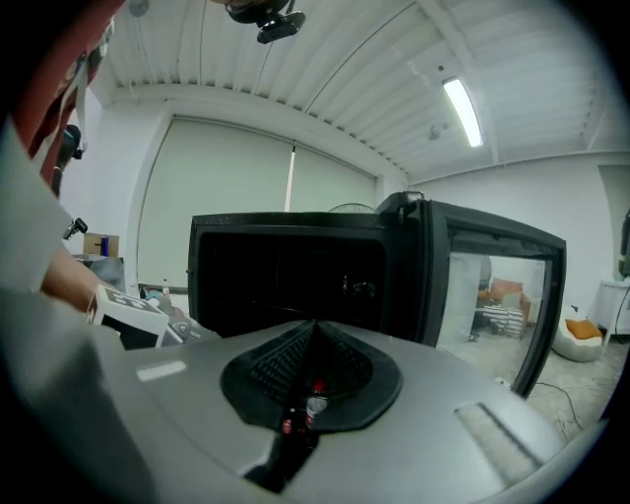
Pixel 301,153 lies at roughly 1983 millimetres from the camera.
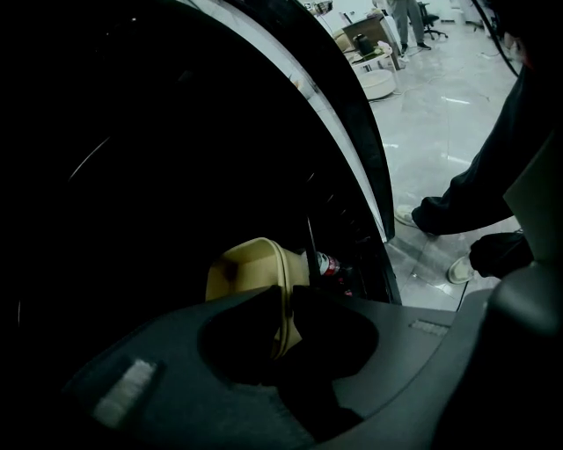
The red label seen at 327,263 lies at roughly 325 millimetres from the camera.
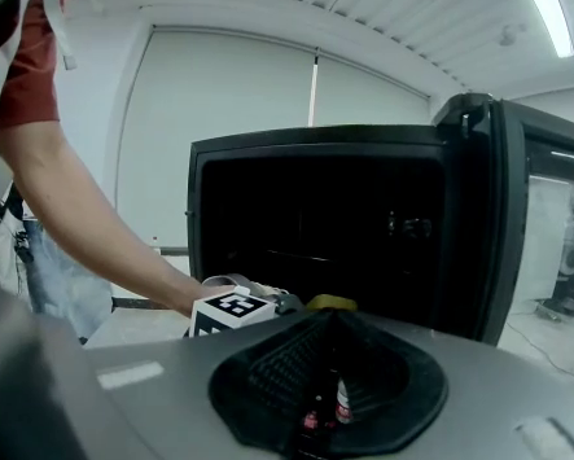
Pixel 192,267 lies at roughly 312 millimetres from the camera.
